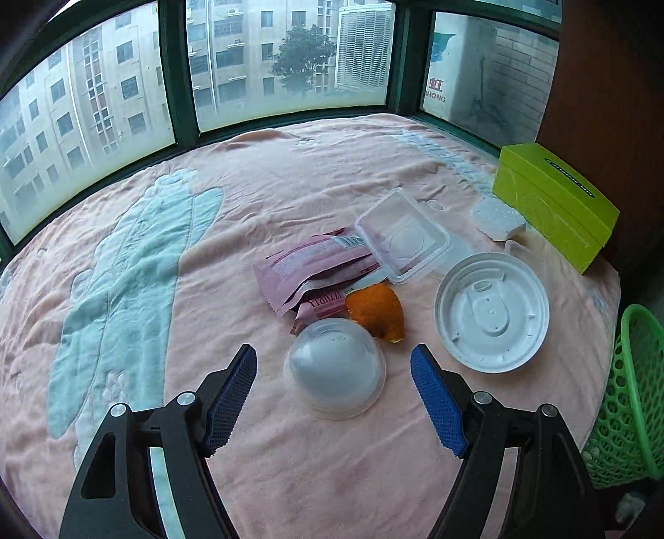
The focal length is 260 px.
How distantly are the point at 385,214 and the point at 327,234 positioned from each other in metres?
0.057

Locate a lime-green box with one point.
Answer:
[556,203]

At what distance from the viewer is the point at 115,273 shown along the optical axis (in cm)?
21.6

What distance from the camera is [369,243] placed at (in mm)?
218

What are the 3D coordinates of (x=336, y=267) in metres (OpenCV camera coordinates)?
(0.004, -0.011, 0.199)

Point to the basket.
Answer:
[635,394]

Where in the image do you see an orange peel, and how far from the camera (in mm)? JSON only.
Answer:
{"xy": [376, 311], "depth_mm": 172}

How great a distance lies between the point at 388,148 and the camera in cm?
42.2

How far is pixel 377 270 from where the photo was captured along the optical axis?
210mm

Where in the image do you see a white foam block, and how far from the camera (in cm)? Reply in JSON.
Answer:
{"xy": [498, 218], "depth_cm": 24.9}

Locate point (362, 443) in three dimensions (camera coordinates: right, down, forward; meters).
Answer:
(0.019, 0.099, 0.133)

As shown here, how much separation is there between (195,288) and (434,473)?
0.771 feet

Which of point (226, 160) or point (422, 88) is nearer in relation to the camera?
point (226, 160)

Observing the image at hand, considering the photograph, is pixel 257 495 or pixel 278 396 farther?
pixel 278 396

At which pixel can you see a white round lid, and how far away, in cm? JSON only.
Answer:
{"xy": [492, 311], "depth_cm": 17.0}

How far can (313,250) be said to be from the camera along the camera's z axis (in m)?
0.208

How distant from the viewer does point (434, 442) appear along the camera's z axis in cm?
13.1

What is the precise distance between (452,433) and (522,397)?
14.1 centimetres

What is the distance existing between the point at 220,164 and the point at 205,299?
284 millimetres

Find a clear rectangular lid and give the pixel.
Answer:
(403, 239)

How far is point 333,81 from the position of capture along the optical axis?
52.7 cm

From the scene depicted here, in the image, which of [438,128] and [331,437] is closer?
[331,437]

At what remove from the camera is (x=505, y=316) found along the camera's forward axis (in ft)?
0.535
